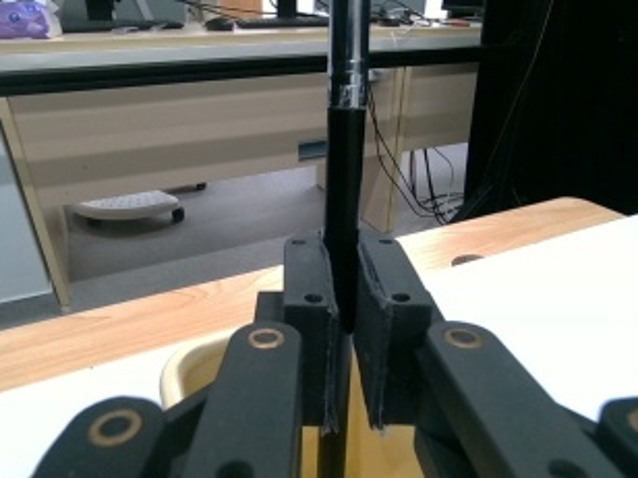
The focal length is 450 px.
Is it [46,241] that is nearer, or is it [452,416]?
[452,416]

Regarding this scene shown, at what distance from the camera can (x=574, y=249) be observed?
17.38 inches

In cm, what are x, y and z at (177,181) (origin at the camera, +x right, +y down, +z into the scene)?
(-43.2, -17.7, 133.8)

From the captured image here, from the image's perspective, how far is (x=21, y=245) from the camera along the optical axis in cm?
117.0

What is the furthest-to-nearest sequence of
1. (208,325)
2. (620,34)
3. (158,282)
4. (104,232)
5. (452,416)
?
(104,232)
(158,282)
(620,34)
(208,325)
(452,416)

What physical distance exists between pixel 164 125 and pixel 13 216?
46.6 cm

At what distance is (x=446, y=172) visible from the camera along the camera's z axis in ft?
6.254

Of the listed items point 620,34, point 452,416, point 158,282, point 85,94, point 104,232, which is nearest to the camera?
point 452,416

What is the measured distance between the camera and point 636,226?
0.489 m

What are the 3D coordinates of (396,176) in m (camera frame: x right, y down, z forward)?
(0.286, -0.231, 1.690)

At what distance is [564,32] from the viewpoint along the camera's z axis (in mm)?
1281

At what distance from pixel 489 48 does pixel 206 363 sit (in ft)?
4.372

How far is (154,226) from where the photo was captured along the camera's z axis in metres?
1.790

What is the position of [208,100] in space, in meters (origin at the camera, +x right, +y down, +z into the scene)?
(-0.315, -0.394, 1.253)

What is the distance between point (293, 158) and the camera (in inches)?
58.30

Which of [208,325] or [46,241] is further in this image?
[46,241]

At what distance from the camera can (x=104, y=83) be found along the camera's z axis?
0.844 m

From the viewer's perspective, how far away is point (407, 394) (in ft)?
0.267

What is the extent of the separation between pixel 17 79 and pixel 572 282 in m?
0.906

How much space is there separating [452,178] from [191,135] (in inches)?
44.88

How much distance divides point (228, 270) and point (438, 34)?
3.225 ft

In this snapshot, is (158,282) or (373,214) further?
(373,214)

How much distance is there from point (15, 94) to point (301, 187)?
1.493 meters
